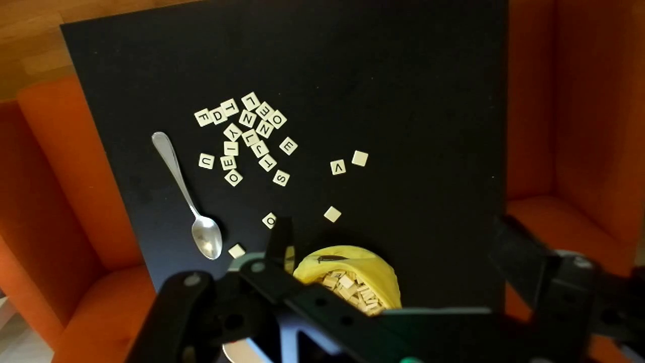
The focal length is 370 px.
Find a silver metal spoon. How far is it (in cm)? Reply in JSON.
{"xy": [203, 227], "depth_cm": 54.3}
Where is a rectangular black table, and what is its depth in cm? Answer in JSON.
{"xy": [429, 115], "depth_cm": 49.5}
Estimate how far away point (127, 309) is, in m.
0.979
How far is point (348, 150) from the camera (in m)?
0.511
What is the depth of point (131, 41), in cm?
46.5
